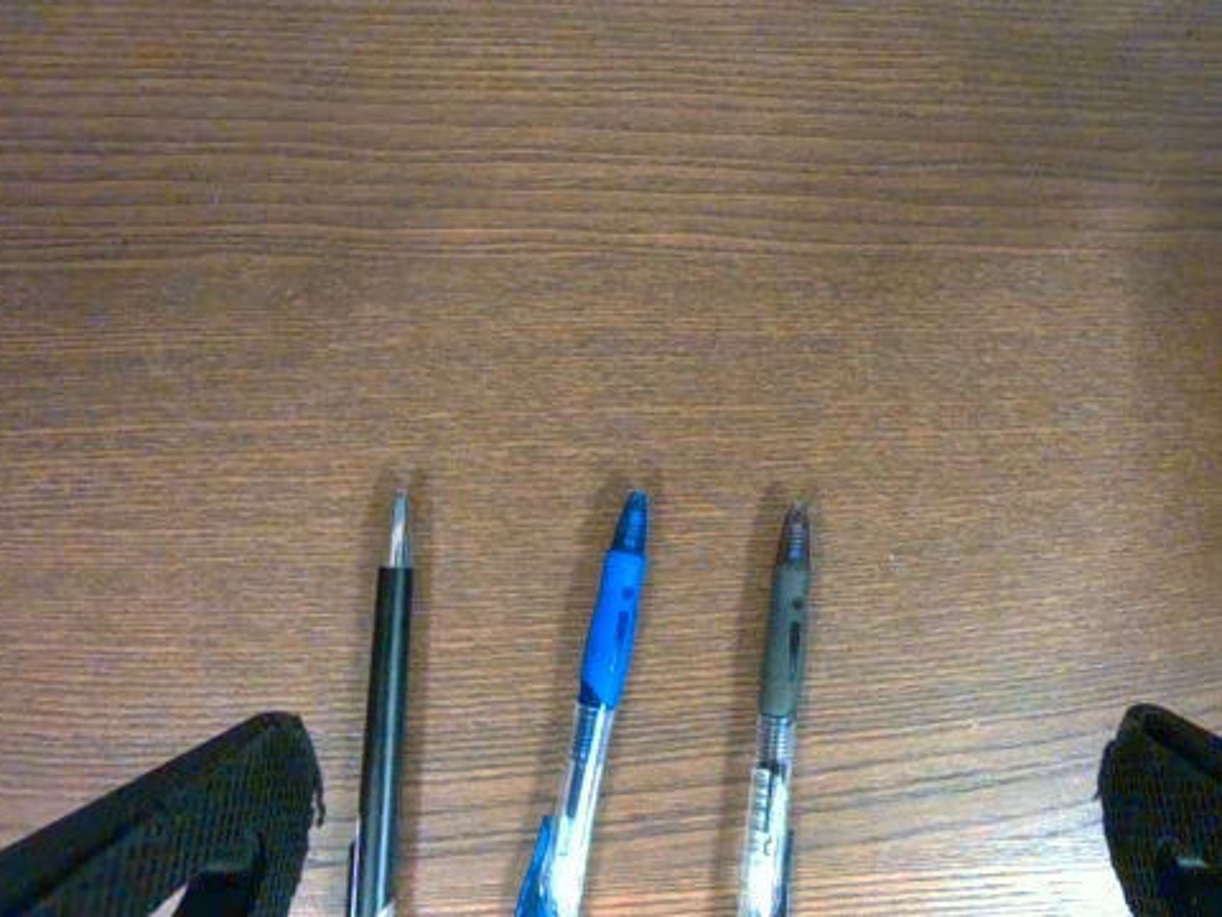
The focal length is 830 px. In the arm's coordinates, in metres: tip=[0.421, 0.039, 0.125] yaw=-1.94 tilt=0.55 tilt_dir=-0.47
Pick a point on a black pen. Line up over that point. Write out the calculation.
Black pen: at (385, 689)
Going straight down, the gripper lands at: (681, 625)
Gap right in the picture ≈ -0.077 m
Gap up in the picture ≈ -0.017 m
Picture right, in the arm's axes = (cos(yaw), sin(yaw)) = (cos(-1.94), sin(-1.94)) = (-0.361, -0.933)
Picture up, in the arm's axes = (-sin(yaw), cos(yaw)) = (0.933, -0.361)
Move = gap right × picture right + gap up × picture up = -0.077 × (-0.361, -0.933) + (-0.017) × (0.933, -0.361) = (0.012, 0.078) m
Goal = tip + move = (0.421, 0.039) + (0.012, 0.078) = (0.433, 0.117) m
Distance to move = √(0.012² + 0.078²) = 0.079 m
Lined up to begin with (within 0.02 m)? 0.079 ≥ 0.02, so no
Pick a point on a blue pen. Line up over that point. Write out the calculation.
Blue pen: at (609, 676)
Going straight down, the gripper lands at: (681, 625)
Gap right in the picture ≈ -0.019 m
Gap up in the picture ≈ -0.013 m
Picture right, in the arm's axes = (cos(yaw), sin(yaw)) = (cos(-1.94), sin(-1.94)) = (-0.361, -0.933)
Picture up, in the arm's axes = (-sin(yaw), cos(yaw)) = (0.933, -0.361)
Move = gap right × picture right + gap up × picture up = -0.019 × (-0.361, -0.933) + (-0.013) × (0.933, -0.361) = (-0.005, 0.022) m
Goal = tip + move = (0.421, 0.039) + (-0.005, 0.022) = (0.416, 0.061) m
Distance to move = √((-0.005)² + 0.022²) = 0.023 m
Lined up to begin with (within 0.02 m)? 0.023 ≥ 0.02, so no
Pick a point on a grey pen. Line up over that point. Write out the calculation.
Grey pen: at (780, 663)
Going straight down, the gripper lands at: (681, 625)
Gap right in the picture ≈ 0.026 m
Gap up in the picture ≈ -0.009 m
Picture right, in the arm's axes = (cos(yaw), sin(yaw)) = (cos(-1.94), sin(-1.94)) = (-0.361, -0.933)
Picture up, in the arm's axes = (-sin(yaw), cos(yaw)) = (0.933, -0.361)
Move = gap right × picture right + gap up × picture up = 0.026 × (-0.361, -0.933) + (-0.009) × (0.933, -0.361) = (-0.018, -0.021) m
Goal = tip + move = (0.421, 0.039) + (-0.018, -0.021) = (0.403, 0.018) m
Distance to move = √((-0.018)² + (-0.021)²) = 0.028 m
Lined up to begin with (within 0.02 m)? 0.028 ≥ 0.02, so no
